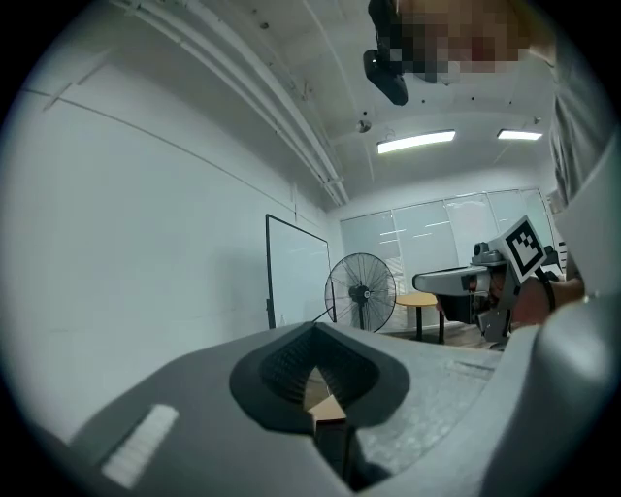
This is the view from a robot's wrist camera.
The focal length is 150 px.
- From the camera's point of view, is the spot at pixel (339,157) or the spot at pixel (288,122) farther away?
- Farther: the spot at pixel (339,157)
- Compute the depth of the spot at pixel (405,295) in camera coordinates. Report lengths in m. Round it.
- The depth is 2.1 metres.
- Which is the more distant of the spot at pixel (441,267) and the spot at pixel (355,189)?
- Looks like the spot at pixel (355,189).
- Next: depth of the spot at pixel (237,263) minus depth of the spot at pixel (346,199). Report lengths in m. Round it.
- Just about -1.8 metres.
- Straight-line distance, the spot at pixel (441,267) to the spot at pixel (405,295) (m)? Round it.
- Best guess: 0.9 metres.
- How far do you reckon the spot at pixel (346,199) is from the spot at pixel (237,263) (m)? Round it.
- About 2.5 metres apart.
